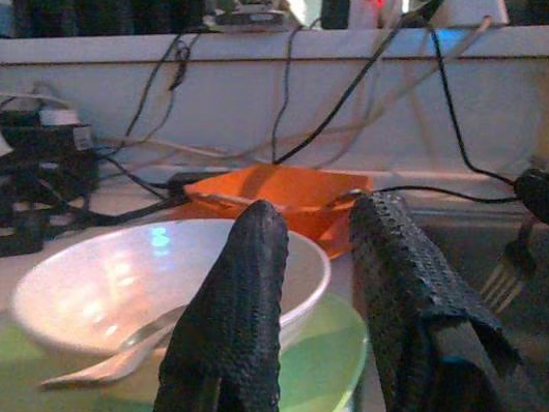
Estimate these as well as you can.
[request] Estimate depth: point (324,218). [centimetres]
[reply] Roughly 40.1 centimetres.
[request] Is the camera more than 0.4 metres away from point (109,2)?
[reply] Yes.
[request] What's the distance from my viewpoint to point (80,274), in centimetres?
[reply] About 25.6 centimetres.
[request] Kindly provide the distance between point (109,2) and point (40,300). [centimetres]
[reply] Looks like 63.5 centimetres.
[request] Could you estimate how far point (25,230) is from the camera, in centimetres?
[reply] It's roughly 44.9 centimetres from the lens.
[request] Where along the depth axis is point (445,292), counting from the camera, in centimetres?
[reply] Its depth is about 6.4 centimetres.
